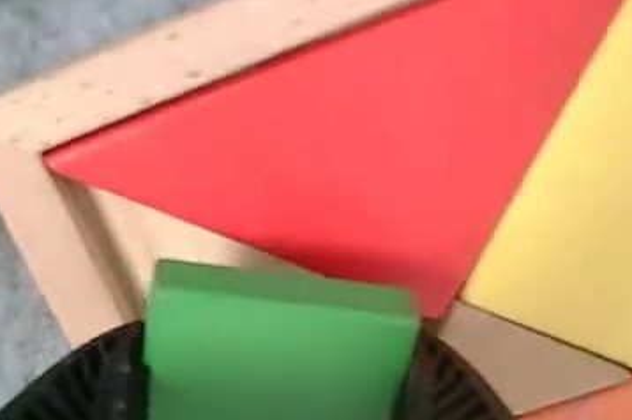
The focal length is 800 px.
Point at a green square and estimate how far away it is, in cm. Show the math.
Position in the image: (276, 385)
Opposite edges: (146, 370), (401, 399)
Apparent size = sqrt((401 - 146)**2 + (399 - 370)**2) = 257 px
Physical size ~ 3.7 cm
Distance from the camera = focal length * physical size / apparent size = 800 * 3.7 / 257 = 11.5 cm
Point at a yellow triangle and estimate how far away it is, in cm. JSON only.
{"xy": [629, 191], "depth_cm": 13.3}
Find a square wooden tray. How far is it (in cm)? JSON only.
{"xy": [13, 154], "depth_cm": 12.7}
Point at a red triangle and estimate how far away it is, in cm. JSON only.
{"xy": [364, 138], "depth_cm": 12.8}
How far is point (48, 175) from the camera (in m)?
0.128
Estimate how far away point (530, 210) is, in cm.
13.4
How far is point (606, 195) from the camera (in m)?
0.134
